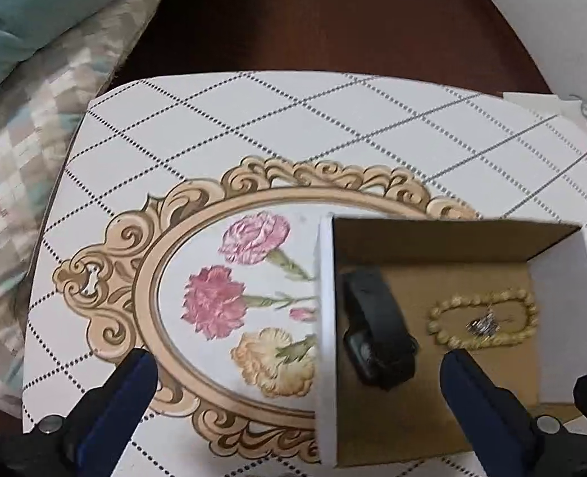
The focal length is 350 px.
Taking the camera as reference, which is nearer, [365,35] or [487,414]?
[487,414]

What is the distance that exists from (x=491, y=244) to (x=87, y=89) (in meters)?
0.42

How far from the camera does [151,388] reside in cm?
9.9

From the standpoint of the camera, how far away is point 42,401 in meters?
0.19

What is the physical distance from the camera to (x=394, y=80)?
299 mm

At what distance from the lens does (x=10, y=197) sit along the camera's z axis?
23.9 cm

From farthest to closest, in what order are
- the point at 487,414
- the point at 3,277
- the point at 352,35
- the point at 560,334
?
the point at 352,35
the point at 3,277
the point at 560,334
the point at 487,414

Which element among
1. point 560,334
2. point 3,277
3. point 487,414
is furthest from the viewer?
point 3,277

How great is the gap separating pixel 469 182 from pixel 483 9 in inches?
57.50

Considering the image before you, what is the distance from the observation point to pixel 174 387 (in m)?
0.20

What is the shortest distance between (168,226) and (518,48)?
1366 mm

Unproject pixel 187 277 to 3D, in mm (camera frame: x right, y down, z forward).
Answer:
(-73, 26, 229)

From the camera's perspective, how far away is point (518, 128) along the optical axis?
0.939 ft

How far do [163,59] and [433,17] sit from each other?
100.1cm

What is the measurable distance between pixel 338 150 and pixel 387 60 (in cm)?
86.8

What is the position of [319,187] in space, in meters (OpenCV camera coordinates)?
(0.019, -0.038, 0.255)

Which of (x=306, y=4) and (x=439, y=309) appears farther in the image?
(x=306, y=4)

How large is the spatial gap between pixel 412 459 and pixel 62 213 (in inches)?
11.94

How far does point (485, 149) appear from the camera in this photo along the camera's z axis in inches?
10.77

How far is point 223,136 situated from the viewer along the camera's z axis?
0.893 feet

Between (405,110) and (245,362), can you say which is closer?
(245,362)

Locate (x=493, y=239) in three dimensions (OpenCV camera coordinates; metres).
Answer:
(0.127, 0.000, 0.193)

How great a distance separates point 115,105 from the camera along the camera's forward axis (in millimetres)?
289
